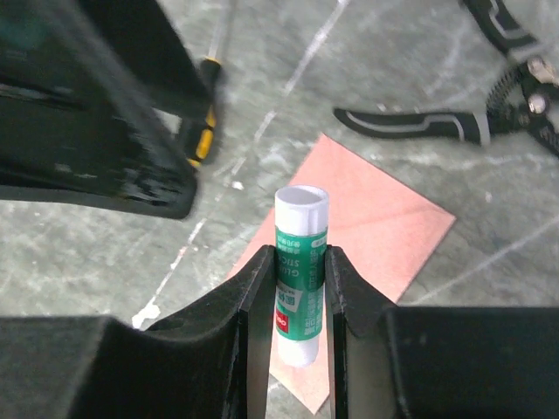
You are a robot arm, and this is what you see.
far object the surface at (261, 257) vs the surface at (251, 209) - The surface at (251, 209).
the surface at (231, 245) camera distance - 0.297 metres.
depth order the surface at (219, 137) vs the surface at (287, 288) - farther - The surface at (219, 137).
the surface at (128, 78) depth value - 0.086 metres.
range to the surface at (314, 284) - 0.141 metres.
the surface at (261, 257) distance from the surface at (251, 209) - 0.161 metres.
